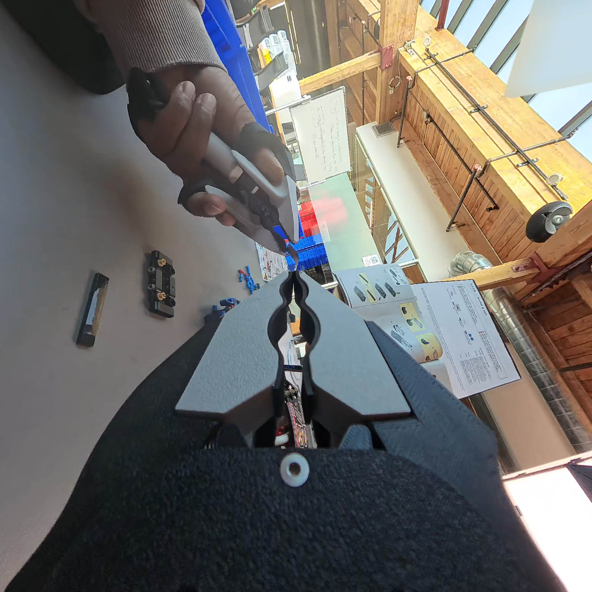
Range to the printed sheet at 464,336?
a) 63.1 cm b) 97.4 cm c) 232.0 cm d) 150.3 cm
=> a) 63.1 cm
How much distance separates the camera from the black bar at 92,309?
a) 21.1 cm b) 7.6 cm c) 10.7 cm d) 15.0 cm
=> d) 15.0 cm
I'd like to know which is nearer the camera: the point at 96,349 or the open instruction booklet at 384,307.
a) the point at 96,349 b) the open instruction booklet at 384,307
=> a) the point at 96,349
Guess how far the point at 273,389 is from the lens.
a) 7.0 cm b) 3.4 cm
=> a) 7.0 cm
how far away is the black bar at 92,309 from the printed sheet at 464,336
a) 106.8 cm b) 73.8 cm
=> b) 73.8 cm
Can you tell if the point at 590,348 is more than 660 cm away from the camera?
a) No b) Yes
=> a) No
